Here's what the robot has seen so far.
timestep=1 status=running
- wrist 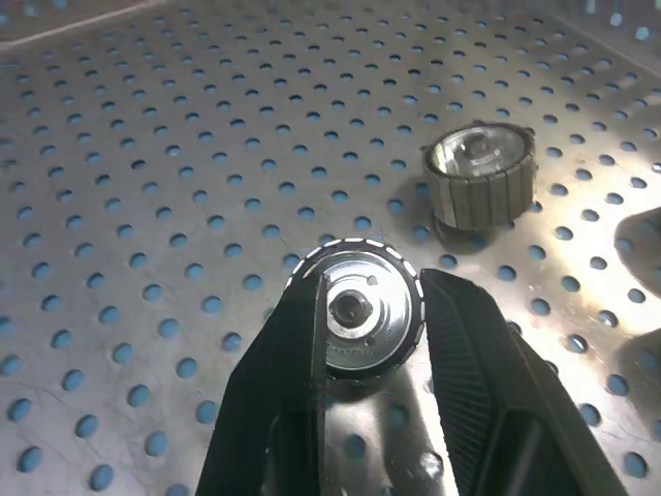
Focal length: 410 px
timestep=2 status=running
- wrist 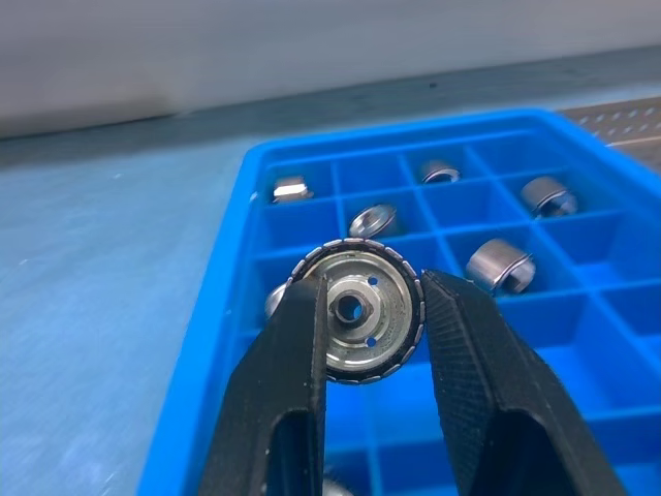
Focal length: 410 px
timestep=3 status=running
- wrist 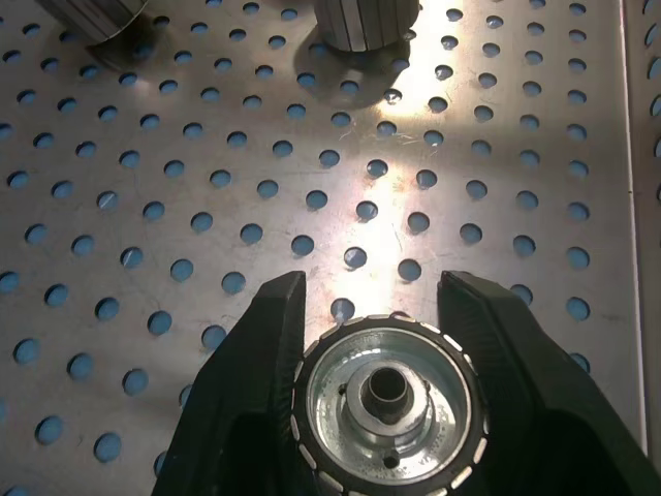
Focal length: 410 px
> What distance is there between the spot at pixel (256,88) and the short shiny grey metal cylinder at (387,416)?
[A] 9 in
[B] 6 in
[B]
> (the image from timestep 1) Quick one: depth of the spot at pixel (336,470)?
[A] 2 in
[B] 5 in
[B]
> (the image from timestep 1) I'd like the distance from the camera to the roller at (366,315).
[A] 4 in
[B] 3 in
[A]
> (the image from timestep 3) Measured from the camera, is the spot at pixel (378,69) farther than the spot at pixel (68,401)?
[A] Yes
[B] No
[A]
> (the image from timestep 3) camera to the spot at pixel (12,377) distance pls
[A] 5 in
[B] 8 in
[A]
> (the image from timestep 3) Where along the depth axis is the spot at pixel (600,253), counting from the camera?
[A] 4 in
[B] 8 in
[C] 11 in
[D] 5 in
[D]
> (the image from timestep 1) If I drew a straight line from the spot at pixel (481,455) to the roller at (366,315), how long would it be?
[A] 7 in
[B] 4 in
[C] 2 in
[C]
